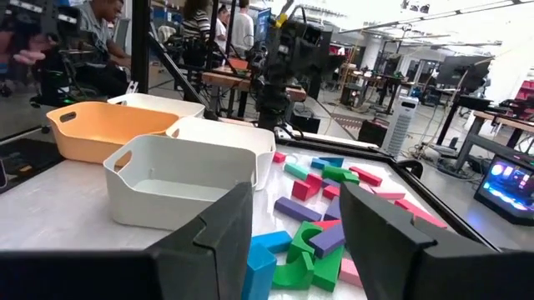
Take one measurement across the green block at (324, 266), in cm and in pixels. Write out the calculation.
Real size ≈ 2.8 cm
Endpoints: (315, 265), (339, 269)
Apparent size = √((339 - 315)² + (269 - 265)²) = 24 px
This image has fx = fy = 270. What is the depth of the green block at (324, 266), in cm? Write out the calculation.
Depth = focal length · real size / apparent size = 270 · 2.8 / 24 = 31.5 cm
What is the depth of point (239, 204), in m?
0.085
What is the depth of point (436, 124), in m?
4.206
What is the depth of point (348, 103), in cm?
430.9
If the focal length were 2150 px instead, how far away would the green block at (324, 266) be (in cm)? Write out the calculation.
Depth = focal length · real size / apparent size = 2150 · 2.8 / 24 = 250.8 cm
